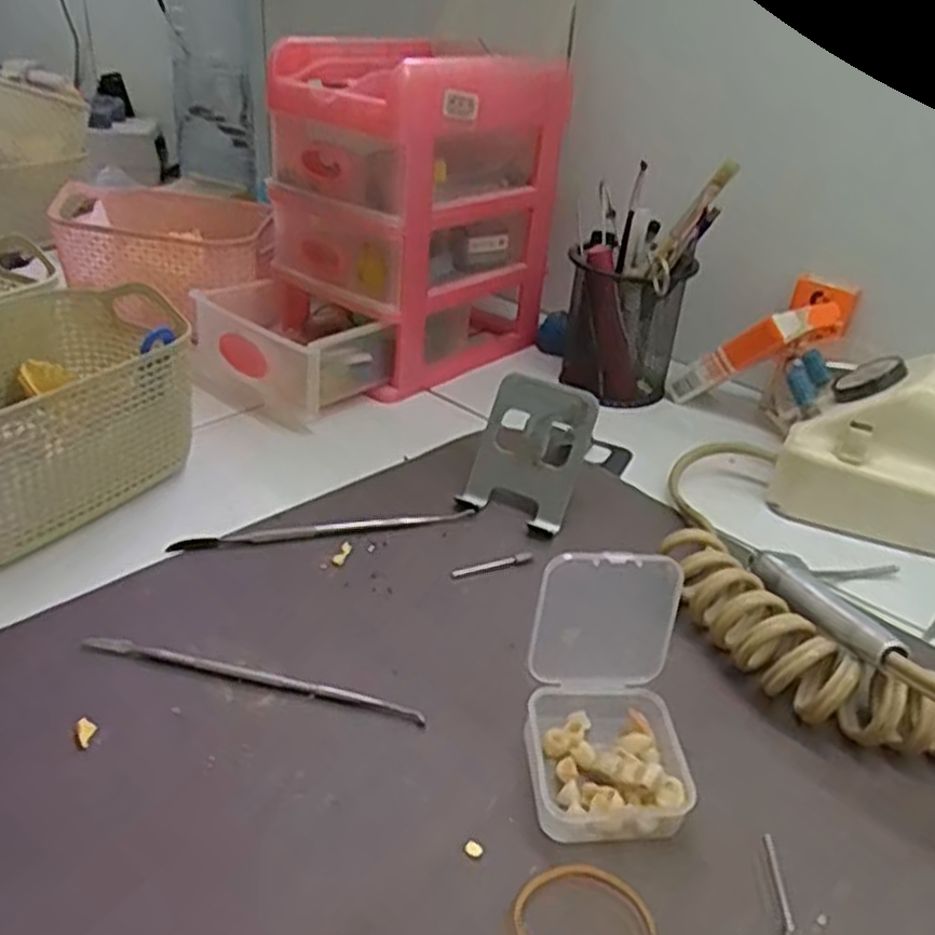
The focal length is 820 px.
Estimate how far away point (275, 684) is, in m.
0.336
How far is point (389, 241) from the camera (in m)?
0.512
